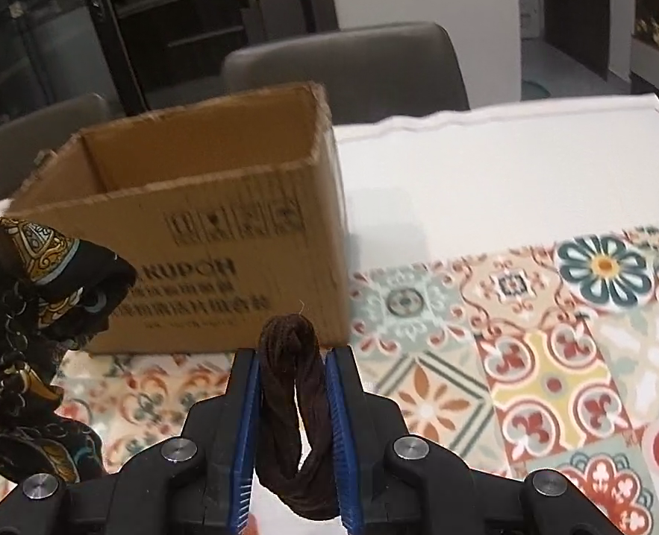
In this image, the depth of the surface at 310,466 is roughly 10.5cm.
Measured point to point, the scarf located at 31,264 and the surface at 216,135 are 26.3cm apart.
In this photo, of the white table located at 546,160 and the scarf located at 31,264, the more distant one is the white table.
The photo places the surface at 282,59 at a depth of 64.7cm.
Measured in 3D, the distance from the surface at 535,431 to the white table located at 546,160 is 34.1cm.
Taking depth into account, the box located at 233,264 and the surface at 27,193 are 17.9cm apart.
